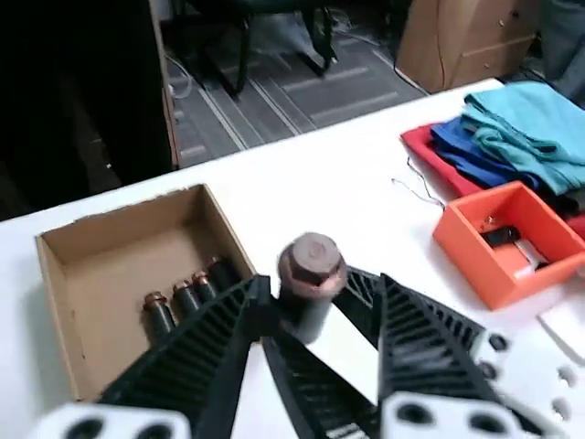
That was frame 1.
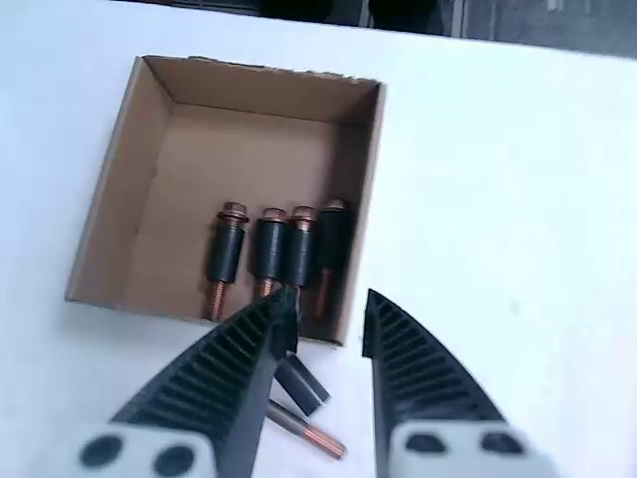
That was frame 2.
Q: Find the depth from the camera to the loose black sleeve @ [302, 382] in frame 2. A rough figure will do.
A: The camera is 254 mm from the loose black sleeve @ [302, 382] in frame 2.
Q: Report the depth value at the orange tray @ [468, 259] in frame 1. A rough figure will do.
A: 405 mm from the camera.
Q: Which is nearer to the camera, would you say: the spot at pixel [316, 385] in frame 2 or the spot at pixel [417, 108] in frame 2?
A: The spot at pixel [316, 385] in frame 2 is closer.
